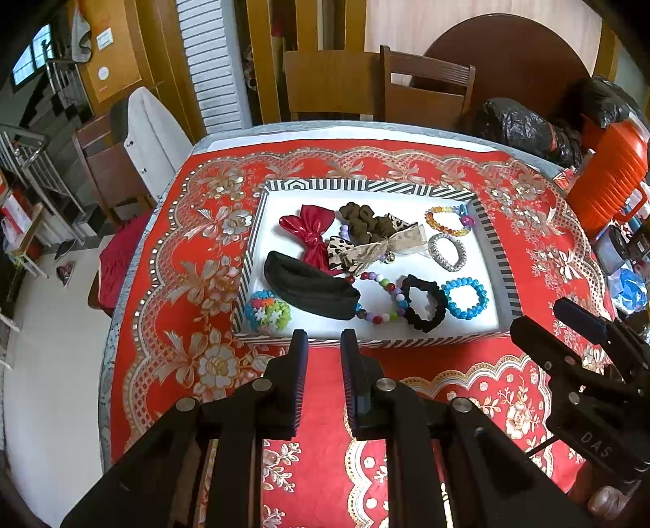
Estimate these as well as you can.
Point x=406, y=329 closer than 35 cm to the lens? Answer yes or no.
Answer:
Yes.
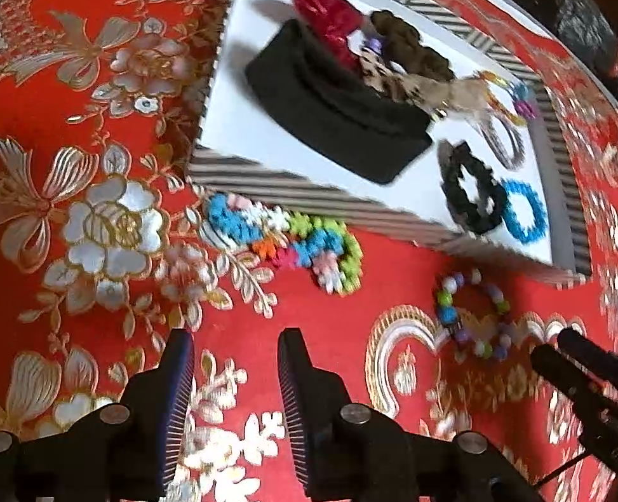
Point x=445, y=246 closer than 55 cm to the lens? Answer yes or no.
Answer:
Yes.
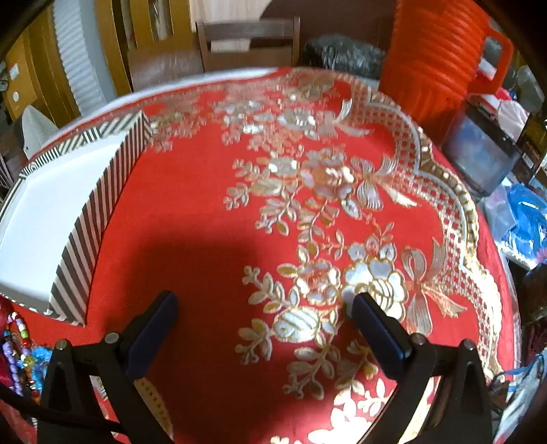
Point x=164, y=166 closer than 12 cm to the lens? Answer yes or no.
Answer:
No.
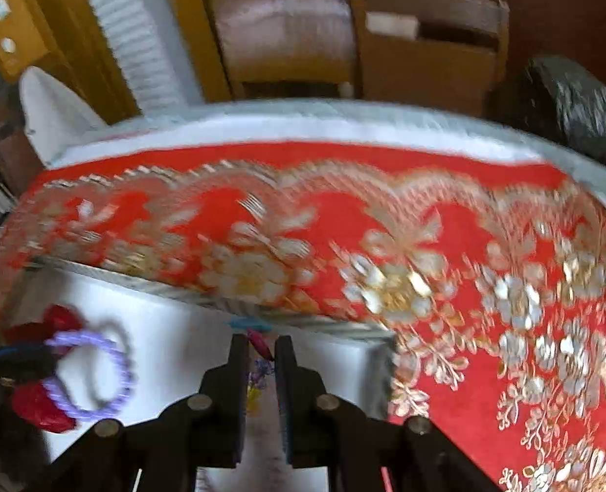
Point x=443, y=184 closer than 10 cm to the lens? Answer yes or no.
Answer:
No.
